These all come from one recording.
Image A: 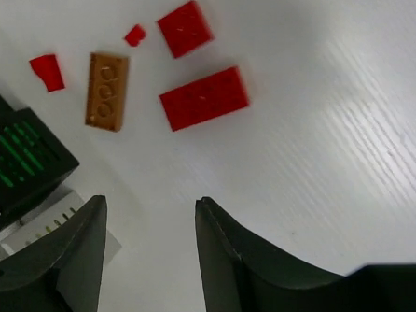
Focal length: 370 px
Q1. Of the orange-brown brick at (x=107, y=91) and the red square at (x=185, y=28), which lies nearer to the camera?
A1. the red square

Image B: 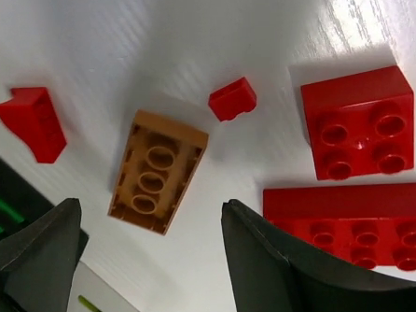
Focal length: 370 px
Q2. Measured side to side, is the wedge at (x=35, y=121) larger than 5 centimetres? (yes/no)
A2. no

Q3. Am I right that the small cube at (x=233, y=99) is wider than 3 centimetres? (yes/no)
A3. no

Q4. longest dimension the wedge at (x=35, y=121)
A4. 3.6 centimetres

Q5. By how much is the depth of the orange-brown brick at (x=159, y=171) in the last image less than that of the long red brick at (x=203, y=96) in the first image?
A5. 11.3 centimetres

